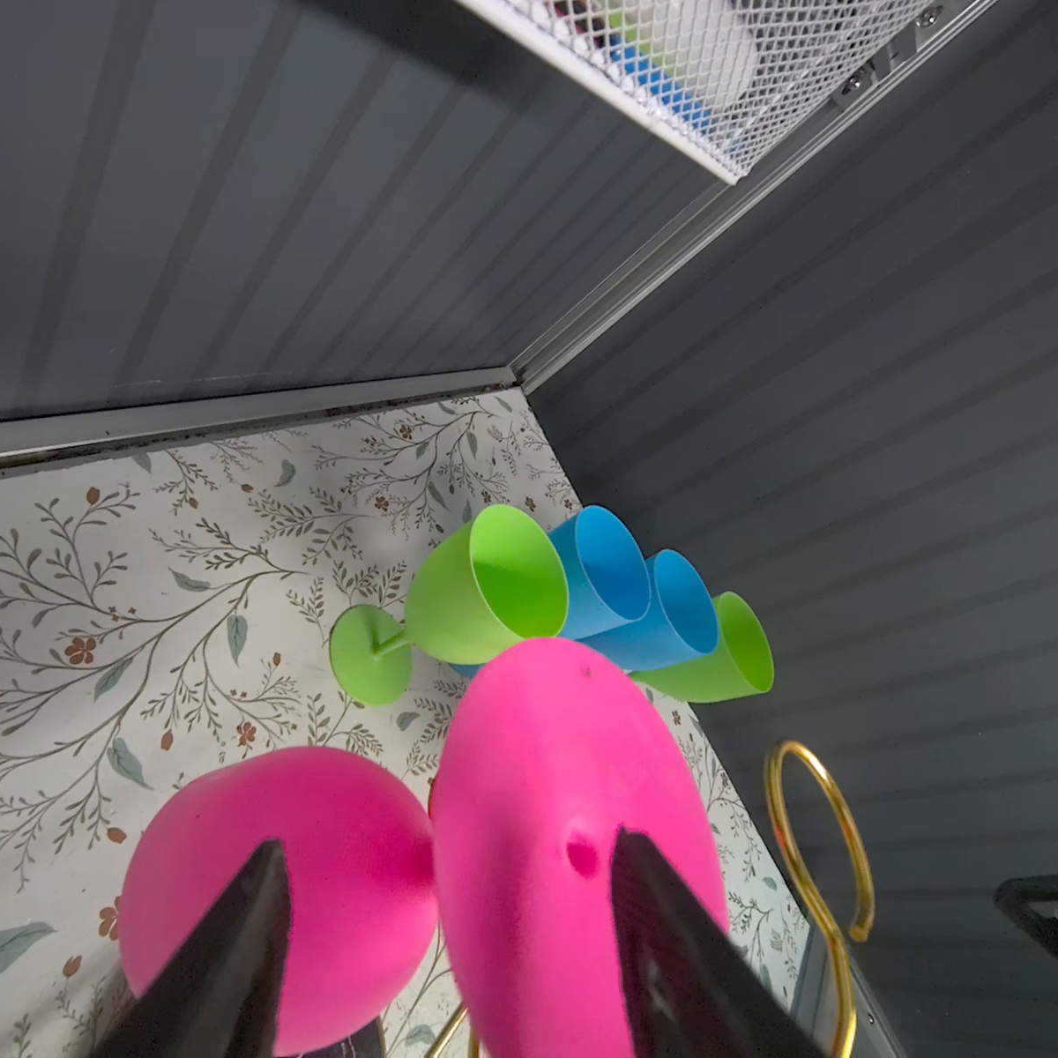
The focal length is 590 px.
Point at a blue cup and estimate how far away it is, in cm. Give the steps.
Location: (593, 600)
Opposite edges: (594, 506), (607, 630)
Size in the image = √((607 − 594)² + (630 − 506)²) = 125 px
Actual size ≈ 8.9 cm
Depth = focal length × actual size / size in the image = 590 × 8.9 / 125 = 42.0 cm
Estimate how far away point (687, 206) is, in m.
0.642
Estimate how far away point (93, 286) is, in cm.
32.2
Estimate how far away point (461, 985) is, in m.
0.083
